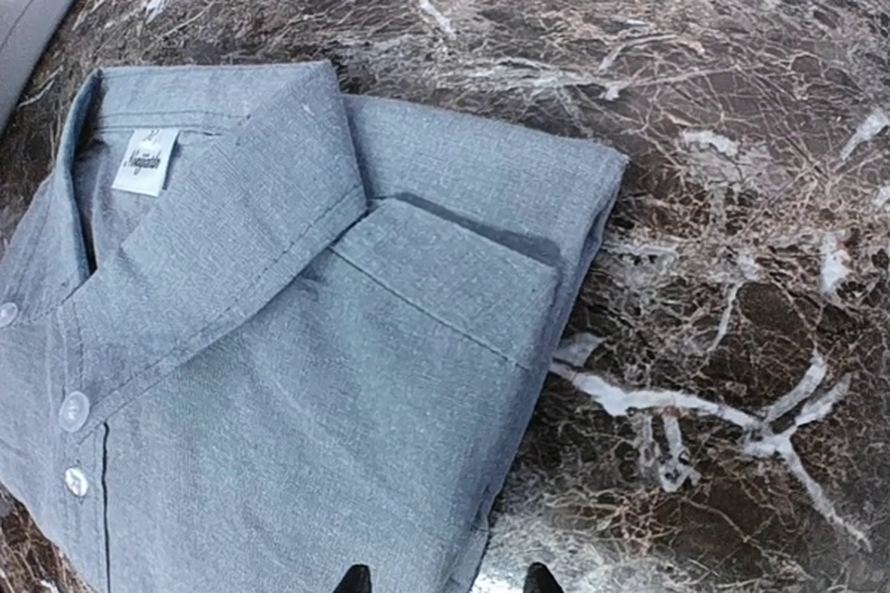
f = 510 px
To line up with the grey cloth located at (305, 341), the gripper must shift left.
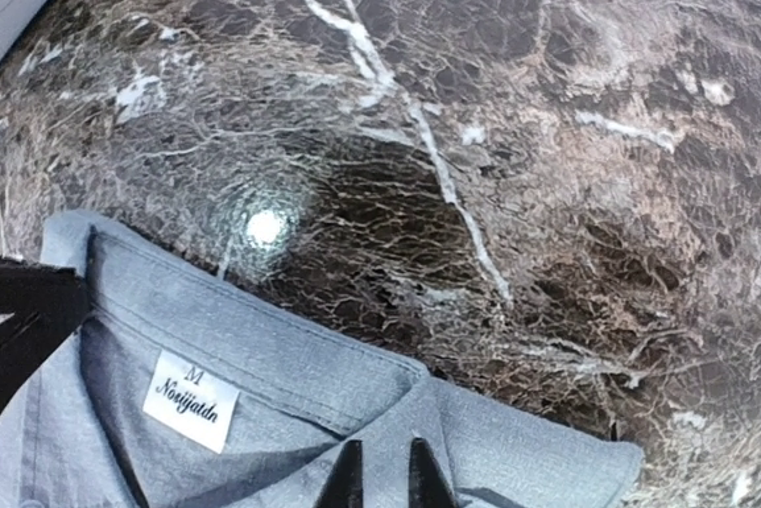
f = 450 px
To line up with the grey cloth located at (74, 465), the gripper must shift left.
